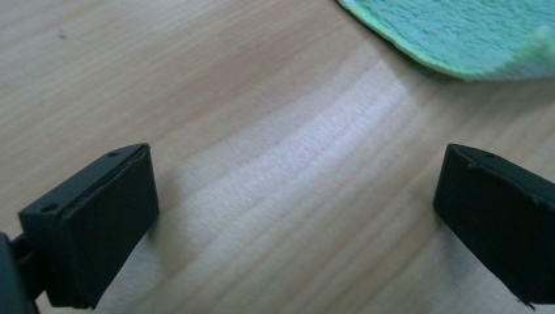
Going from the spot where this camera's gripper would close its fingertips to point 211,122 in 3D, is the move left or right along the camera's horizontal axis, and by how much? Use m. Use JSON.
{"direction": "left", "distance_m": 0.030}

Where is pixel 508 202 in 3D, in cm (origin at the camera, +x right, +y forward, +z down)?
(5.2, 6.3, 1.0)

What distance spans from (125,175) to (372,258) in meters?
0.077

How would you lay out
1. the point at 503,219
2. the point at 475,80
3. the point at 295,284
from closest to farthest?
the point at 503,219, the point at 295,284, the point at 475,80

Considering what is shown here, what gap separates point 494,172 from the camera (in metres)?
0.067

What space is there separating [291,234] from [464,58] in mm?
103

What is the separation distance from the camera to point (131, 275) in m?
0.090

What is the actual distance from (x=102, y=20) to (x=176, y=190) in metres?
0.088

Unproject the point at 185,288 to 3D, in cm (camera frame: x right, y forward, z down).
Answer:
(-2.9, 8.8, 4.1)

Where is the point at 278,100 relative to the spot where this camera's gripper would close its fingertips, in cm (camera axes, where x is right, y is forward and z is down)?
(-0.5, 0.4, -1.8)

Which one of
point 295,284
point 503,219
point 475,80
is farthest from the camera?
point 475,80

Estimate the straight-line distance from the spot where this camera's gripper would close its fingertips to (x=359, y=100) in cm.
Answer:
3.3

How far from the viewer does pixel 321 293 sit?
0.288ft

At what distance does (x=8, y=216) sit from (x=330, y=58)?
13.1 cm

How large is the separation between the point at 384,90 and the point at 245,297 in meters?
0.091

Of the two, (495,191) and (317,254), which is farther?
(317,254)

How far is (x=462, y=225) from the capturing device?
77mm

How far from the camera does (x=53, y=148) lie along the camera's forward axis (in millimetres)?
104

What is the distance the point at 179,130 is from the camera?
0.351 ft

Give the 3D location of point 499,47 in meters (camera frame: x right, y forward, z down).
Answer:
(0.095, 0.121, -0.047)

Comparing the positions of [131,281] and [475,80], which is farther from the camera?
[475,80]

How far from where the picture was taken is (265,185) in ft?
0.327

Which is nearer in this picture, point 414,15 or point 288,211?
point 288,211

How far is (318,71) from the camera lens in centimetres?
11.6

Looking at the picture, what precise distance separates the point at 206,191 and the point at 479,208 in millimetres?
81

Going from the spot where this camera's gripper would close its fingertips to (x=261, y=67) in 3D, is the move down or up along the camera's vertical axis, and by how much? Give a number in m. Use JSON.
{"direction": "up", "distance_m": 0.032}

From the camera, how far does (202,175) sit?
0.101 m
